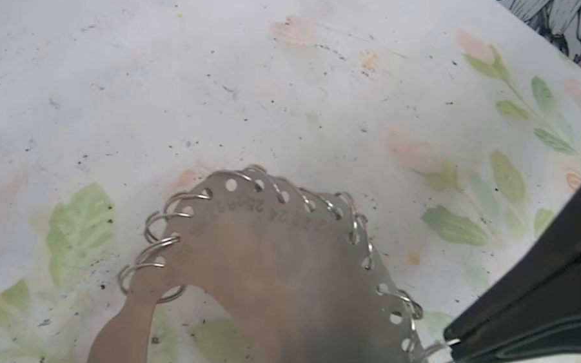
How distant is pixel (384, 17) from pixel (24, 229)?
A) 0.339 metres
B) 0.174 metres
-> A
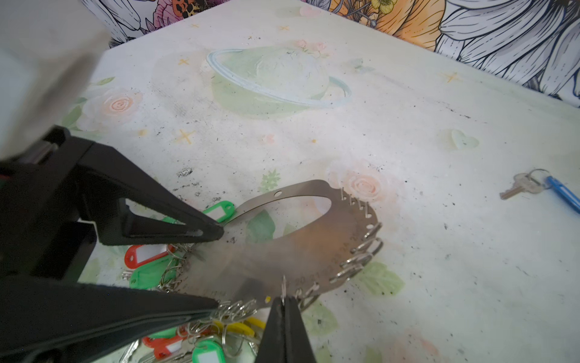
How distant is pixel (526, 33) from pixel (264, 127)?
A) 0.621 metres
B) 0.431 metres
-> B
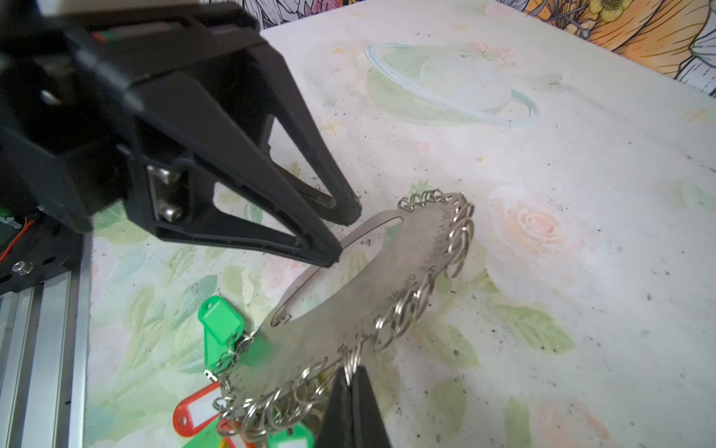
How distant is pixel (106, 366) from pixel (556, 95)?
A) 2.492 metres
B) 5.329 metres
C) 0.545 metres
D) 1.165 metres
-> C
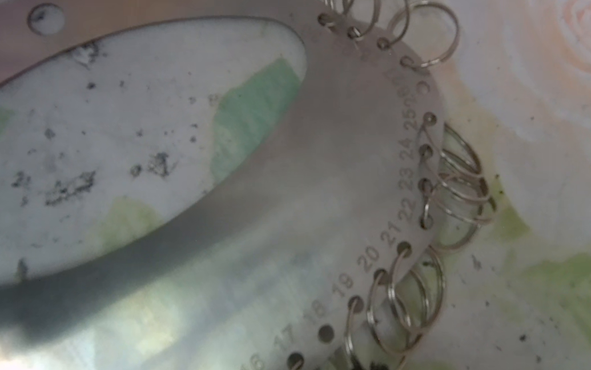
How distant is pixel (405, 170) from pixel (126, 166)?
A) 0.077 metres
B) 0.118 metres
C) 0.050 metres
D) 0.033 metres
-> A
